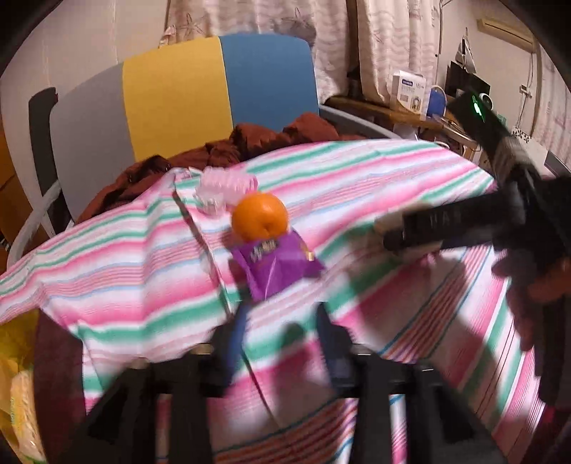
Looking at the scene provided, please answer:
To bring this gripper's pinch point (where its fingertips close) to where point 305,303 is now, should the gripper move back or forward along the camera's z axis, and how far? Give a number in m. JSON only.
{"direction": "forward", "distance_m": 0.023}

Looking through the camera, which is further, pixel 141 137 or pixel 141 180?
pixel 141 137

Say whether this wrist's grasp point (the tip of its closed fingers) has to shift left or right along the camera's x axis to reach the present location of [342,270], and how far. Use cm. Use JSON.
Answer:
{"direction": "right", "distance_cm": 5.1}

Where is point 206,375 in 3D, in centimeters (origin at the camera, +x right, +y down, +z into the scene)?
(-2.7, 4.6, 6.8)

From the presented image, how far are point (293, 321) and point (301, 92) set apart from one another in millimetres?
887

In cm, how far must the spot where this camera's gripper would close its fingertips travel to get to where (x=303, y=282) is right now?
4.2

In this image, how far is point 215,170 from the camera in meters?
0.236

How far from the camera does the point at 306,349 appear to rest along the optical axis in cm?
12.8

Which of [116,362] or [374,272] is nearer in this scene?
[116,362]

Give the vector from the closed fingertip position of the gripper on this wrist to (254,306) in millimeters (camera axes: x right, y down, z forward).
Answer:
(-18, 5, 20)

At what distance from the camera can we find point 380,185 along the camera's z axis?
283mm

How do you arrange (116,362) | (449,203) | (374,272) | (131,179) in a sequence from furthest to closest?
(131,179)
(374,272)
(116,362)
(449,203)

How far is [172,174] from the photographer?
311 mm

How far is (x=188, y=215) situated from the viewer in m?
0.226

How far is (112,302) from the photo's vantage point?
150mm

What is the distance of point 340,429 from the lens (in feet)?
0.291

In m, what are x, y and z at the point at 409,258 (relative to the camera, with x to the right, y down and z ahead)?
(0.118, 0.008, 0.176)

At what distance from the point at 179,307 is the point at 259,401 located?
0.088 metres

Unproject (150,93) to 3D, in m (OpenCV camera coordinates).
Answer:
(-0.443, -0.530, 0.503)

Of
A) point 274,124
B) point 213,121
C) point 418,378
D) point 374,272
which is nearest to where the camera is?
point 418,378

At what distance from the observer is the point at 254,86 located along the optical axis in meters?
0.635

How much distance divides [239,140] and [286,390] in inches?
24.40

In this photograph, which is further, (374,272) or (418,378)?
(374,272)

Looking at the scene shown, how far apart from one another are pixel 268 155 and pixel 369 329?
28.5cm

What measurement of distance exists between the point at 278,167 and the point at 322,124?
0.158 metres

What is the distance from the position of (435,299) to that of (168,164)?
0.556 meters

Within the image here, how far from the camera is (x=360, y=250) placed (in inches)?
7.53
